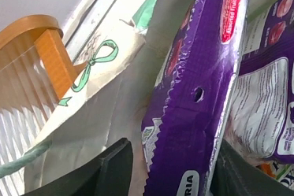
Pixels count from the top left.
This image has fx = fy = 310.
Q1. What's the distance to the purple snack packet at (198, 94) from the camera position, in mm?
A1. 108

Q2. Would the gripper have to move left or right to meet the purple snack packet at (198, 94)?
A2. right

